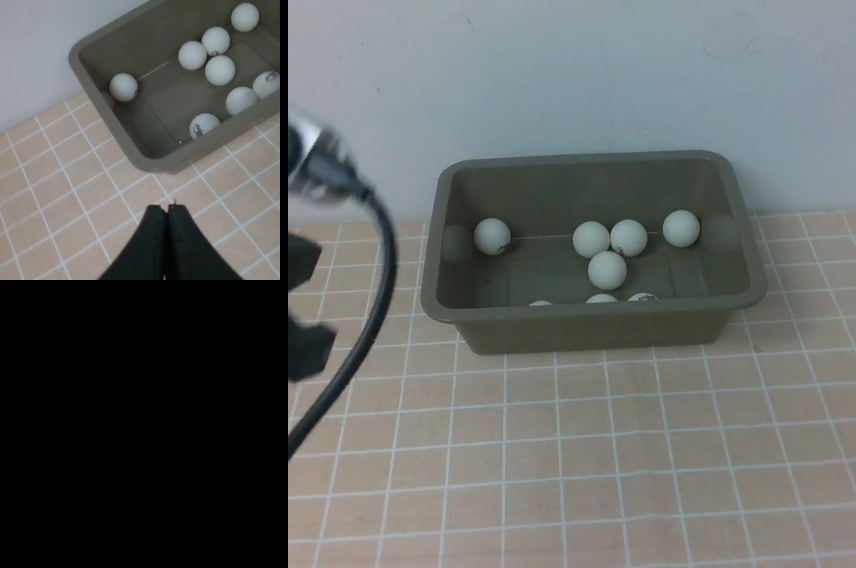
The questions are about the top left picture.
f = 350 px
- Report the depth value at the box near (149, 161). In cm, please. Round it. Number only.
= 34
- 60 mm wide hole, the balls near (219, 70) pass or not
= yes
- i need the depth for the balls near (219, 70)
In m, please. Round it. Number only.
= 0.46
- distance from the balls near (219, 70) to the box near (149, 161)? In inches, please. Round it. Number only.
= 7
